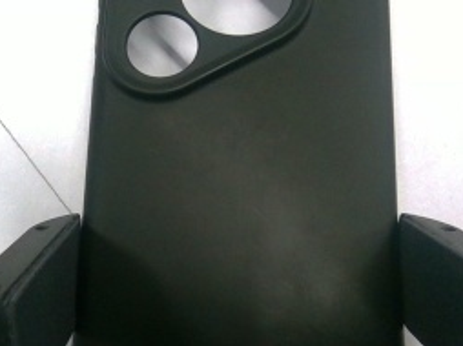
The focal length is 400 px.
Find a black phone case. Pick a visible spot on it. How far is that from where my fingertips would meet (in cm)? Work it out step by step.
Where the fingertips would meet: at (230, 248), depth ≈ 11.2 cm
Black phone case: at (239, 335), depth ≈ 8.1 cm
Forward = object depth - fingertip depth = 8.1 - 11.2 = -3.1 cm
Right of the fingertips ≈ -0.1 cm
Down from the fingertips ≈ 1.6 cm
Total distance = √(forward² + right² + down²) = √((-3.1)² + (-0.1)² + 1.6²) = 3.5 cm
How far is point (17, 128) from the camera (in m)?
0.11
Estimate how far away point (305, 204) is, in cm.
8.5
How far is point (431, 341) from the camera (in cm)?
7.4
